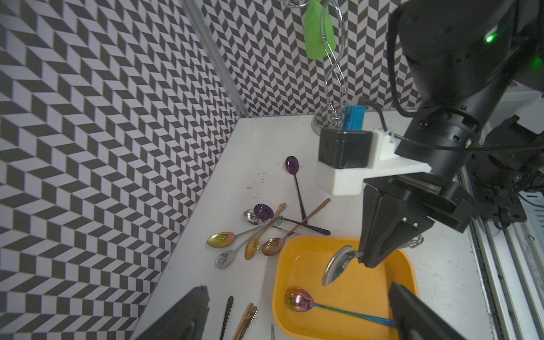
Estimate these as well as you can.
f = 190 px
Tell me: right or left, which direction moves the gripper toward the dark purple spoon located at (263, 211)?
Options: left | right
Answer:
left
Quick check: is the gold spoon located at (272, 246) more than 89 cm away from the fingertips on the gripper, as the crow flies?
Options: Yes | No
Answer:
No
Moving the gripper 20 cm ahead, are its fingertips carried past the dark purple spoon located at (263, 211)?
Options: Yes | No
Answer:
No
